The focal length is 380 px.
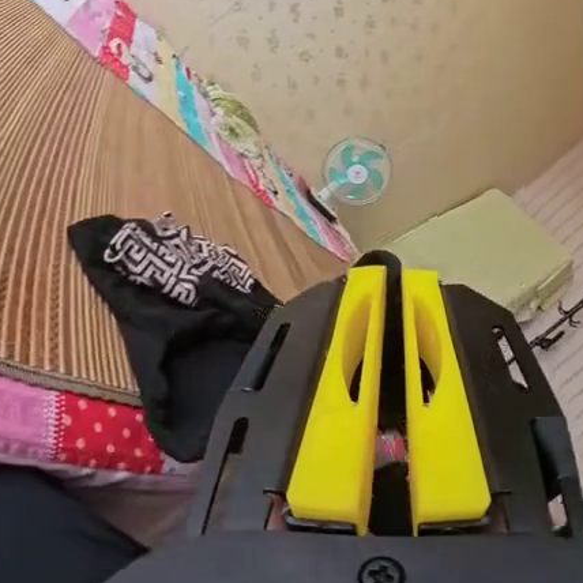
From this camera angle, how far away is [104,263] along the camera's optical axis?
1.390 feet

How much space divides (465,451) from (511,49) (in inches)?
105.96

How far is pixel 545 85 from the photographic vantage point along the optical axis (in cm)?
210.8

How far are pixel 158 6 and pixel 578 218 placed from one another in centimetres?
324.8

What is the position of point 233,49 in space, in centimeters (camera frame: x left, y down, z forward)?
(31.5, -105.8, 154.9)

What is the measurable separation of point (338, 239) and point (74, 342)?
1.625 meters

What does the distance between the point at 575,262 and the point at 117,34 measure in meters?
3.221

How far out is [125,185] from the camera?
60.4 centimetres

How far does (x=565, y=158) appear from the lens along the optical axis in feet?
8.969

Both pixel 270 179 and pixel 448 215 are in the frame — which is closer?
pixel 270 179

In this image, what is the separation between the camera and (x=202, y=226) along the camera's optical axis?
2.466ft

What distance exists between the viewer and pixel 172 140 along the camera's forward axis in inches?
35.24

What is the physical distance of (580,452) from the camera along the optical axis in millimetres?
2046

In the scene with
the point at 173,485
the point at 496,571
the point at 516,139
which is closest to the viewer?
the point at 496,571

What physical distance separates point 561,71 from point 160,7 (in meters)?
2.639

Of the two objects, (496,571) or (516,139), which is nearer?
(496,571)

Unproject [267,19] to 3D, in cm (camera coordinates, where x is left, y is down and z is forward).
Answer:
(17.5, -118.9, 148.7)

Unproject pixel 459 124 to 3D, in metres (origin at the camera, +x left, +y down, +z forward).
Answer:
(-1.051, -1.102, 2.202)

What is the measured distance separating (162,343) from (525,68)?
2.727 meters

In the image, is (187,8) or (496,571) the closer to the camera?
(496,571)

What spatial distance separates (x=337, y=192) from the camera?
1985 mm

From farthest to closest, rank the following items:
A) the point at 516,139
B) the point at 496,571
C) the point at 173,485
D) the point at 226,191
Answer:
the point at 516,139
the point at 226,191
the point at 173,485
the point at 496,571

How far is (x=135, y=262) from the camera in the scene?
0.436 meters
